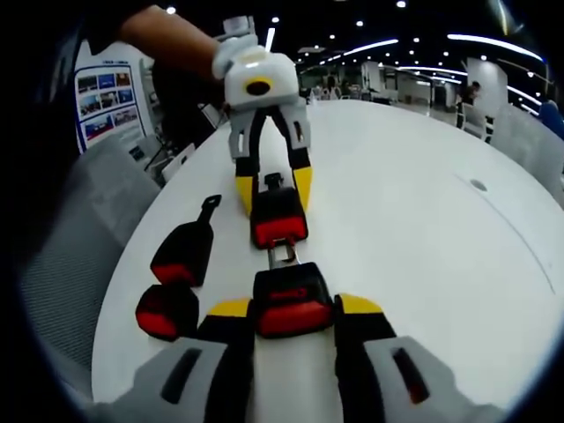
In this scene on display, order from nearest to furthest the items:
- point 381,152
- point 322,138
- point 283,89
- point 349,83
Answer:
point 283,89
point 381,152
point 322,138
point 349,83

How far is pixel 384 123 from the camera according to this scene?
1.753 ft

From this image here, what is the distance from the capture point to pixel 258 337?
109 millimetres

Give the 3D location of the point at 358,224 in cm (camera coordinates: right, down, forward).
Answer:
(7.2, 0.8, 18.2)

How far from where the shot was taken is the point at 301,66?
15.738ft

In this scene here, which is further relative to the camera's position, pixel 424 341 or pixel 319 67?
pixel 319 67

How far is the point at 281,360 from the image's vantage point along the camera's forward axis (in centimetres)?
9.4

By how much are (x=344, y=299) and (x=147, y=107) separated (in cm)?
264.4

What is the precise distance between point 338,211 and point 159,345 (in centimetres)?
22.6

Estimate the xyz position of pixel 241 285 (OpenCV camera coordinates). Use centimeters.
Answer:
(-4.0, 5.8, 14.5)

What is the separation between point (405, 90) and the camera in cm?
382.8

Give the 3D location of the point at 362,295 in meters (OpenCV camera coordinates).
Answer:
(0.055, 0.059, 0.122)

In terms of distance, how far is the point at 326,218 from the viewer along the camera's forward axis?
195 mm

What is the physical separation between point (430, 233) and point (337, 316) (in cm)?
14.2

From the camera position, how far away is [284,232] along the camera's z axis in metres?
0.16

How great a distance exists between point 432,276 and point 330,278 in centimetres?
9.1

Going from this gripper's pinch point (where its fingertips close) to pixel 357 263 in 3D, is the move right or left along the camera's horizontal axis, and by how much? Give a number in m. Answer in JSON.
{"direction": "right", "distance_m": 0.054}

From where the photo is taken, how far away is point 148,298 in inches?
4.15

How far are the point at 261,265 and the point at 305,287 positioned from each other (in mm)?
61

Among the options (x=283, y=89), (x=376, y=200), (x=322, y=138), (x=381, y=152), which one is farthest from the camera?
(x=322, y=138)

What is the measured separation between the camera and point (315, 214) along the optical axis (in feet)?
0.67

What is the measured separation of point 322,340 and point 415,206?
183mm

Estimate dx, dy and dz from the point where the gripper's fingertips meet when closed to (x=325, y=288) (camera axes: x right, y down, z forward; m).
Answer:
(0.020, -0.015, -0.013)

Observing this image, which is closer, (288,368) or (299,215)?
(288,368)

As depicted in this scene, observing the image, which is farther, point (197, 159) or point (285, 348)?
point (197, 159)

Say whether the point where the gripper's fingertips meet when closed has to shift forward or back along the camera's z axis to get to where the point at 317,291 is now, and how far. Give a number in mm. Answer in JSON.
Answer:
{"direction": "back", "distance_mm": 19}

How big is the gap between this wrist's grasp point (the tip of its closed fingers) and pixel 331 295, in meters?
0.03
